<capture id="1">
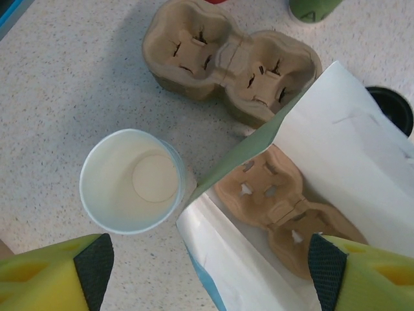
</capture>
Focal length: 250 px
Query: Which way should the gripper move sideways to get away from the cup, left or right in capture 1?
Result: Right.
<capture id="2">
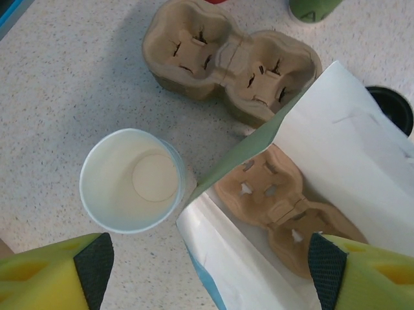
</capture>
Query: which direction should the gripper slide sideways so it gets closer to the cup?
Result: Left.
